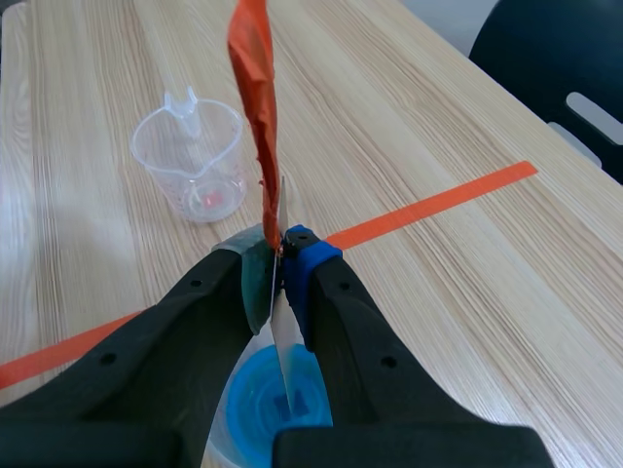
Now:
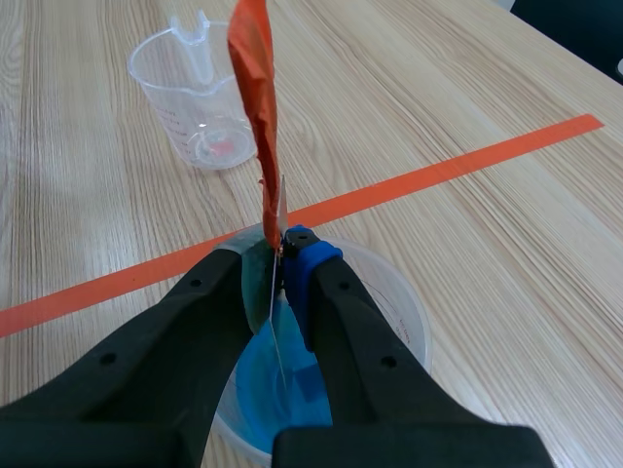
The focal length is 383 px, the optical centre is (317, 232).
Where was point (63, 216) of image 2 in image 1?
[79, 267]
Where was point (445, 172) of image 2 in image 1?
[400, 218]
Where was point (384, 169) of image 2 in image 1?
[349, 217]
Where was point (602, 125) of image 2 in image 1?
[536, 171]
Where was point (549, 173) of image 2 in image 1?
[488, 217]
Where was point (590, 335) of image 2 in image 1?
[508, 361]
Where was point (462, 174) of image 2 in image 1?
[415, 220]
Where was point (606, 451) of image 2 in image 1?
hidden
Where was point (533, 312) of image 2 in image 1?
[465, 342]
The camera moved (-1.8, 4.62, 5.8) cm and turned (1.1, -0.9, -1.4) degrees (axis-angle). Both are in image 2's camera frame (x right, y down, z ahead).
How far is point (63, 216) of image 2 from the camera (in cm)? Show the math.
Same point in image 1: (79, 267)
Lens distortion: small
Corrected for the turn = (79, 267) rotated by (-1.1, 0.9, 1.4) degrees = (86, 268)
Disparity in y = 268 - 216 = 52 px
Pixels from centre = 268 - 232 = 36 px
Depth = (focal length * move down - pixels from centre * move ahead) / disparity = (383 * 4.62 - 36 * 5.8) / 52 = (1769.46 - 208.8) / 52 = 1560.66 / 52 = 30.0 cm
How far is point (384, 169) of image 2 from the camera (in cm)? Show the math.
Same point in image 1: (349, 217)
Lens distortion: small
Corrected for the turn = (349, 217) rotated by (-1.1, 0.9, 1.4) degrees = (355, 225)
Disparity in y = 225 - 169 = 56 px
Pixels from centre = 225 - 232 = -7 px
Depth = (focal length * move down - pixels from centre * move ahead) / disparity = (383 * 4.62 - (-7) * 5.8) / 56 = (1769.46 - (-40.6)) / 56 = 1810.06 / 56 = 32.3 cm
